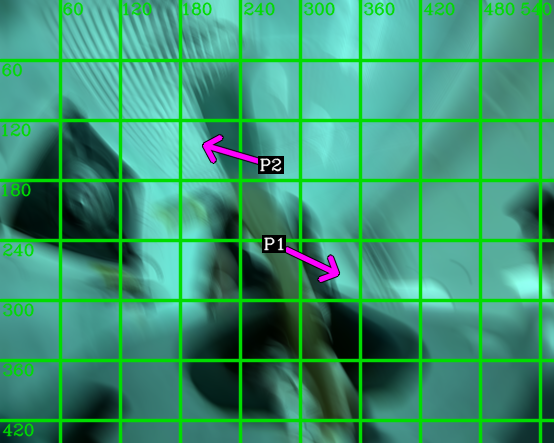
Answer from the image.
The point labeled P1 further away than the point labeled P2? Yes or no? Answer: Yes.
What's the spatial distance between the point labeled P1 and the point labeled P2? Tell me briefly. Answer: ~3460 millimetres
